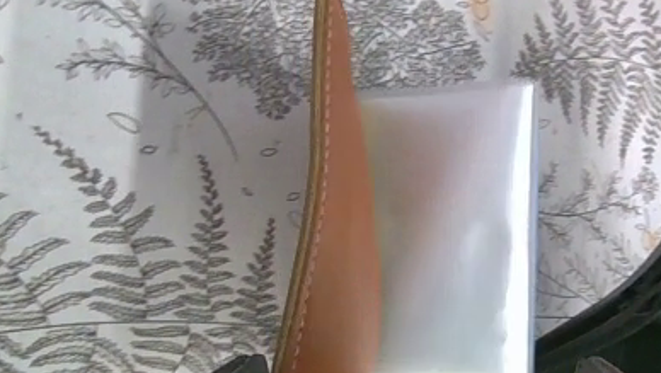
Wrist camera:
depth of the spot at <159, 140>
approx. 214mm
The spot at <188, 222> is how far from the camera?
approx. 216mm
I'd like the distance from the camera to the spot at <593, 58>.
approx. 335mm
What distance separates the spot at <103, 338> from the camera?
approx. 199mm
